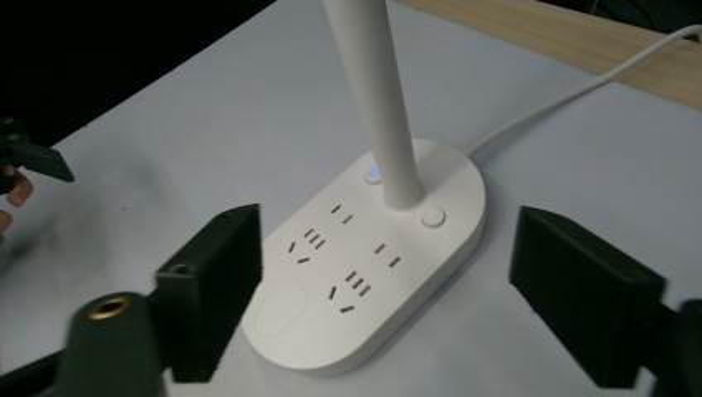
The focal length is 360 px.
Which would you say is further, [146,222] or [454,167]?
[146,222]

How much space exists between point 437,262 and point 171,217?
0.805ft

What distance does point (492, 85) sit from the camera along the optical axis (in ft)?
1.004

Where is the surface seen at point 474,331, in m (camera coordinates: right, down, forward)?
(0.072, 0.078, 0.209)

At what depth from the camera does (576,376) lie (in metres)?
0.184

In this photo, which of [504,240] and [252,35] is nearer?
[504,240]

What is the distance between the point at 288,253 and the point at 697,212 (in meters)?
0.247

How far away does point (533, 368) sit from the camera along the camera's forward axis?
0.191 metres

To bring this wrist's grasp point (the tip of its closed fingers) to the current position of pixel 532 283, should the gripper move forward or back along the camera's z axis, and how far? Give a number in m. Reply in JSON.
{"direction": "back", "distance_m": 0.023}

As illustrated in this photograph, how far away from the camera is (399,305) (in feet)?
0.650

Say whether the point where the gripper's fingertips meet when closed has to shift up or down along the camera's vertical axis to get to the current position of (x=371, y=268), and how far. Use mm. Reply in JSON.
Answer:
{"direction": "down", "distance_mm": 35}

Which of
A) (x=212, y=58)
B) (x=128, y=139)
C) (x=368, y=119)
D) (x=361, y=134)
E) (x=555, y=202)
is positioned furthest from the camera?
(x=212, y=58)

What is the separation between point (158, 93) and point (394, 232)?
387mm

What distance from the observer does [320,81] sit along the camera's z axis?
1.228 ft

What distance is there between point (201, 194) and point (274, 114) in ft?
0.350

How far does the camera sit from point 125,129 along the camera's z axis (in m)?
0.427

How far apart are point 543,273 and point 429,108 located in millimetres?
247

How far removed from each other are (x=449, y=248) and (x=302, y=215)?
0.330 ft

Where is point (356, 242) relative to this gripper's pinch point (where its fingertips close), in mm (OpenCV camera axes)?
(-5, 21, 113)

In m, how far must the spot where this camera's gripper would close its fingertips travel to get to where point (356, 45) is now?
0.071

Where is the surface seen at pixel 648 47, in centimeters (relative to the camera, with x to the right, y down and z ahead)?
(22.8, -11.6, 27.4)

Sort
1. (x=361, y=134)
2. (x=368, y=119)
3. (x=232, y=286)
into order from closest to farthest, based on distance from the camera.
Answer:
1. (x=232, y=286)
2. (x=368, y=119)
3. (x=361, y=134)

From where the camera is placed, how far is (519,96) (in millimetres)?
291

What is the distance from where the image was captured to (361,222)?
0.233 m

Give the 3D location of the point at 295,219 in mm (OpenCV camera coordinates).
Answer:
(-38, 15, 249)

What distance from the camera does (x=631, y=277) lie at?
0.215 feet
